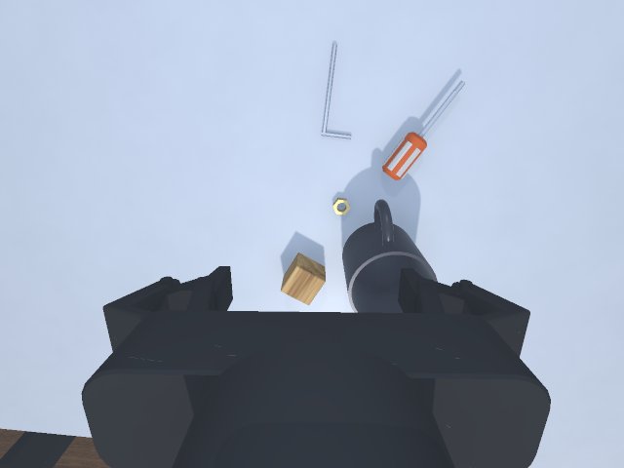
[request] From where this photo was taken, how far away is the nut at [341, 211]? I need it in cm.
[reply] approx. 34.8 centimetres
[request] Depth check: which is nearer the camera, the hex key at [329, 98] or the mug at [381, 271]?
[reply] the hex key
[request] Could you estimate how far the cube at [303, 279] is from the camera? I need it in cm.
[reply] approx. 34.4 centimetres
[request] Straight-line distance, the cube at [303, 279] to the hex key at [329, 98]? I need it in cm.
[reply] approx. 18.2 centimetres
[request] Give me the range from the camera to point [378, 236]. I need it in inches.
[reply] approx. 12.6 inches
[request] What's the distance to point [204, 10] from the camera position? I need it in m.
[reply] approx. 0.288 metres
